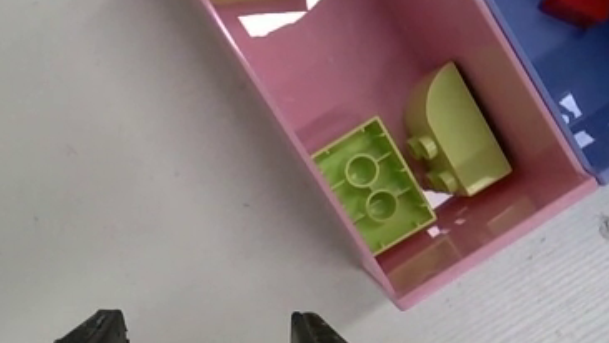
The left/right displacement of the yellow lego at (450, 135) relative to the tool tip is 3.5 inches right.
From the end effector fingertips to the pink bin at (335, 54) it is 6.4 inches.
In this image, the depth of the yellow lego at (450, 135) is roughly 9.5 inches.
